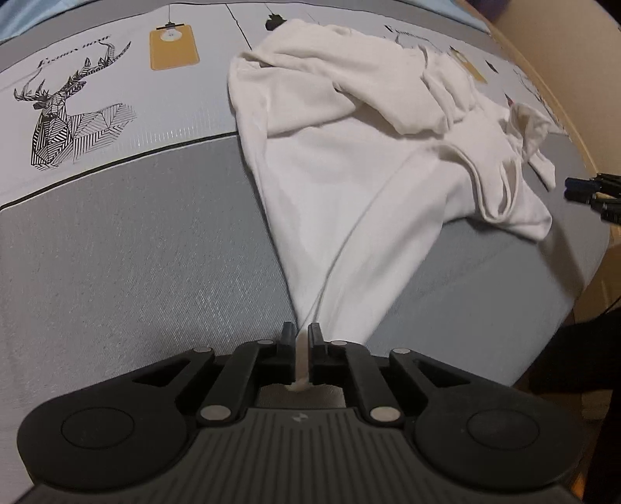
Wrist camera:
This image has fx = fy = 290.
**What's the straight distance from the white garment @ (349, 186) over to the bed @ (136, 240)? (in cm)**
17.9

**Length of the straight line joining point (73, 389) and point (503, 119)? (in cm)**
67.8

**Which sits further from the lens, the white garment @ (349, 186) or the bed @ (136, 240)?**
white garment

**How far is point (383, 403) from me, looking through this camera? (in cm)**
6.4

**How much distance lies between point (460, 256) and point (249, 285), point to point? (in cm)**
20.7

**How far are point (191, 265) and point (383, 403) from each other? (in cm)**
16.8

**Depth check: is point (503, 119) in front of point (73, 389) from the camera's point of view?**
No

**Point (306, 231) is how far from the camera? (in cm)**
21.3

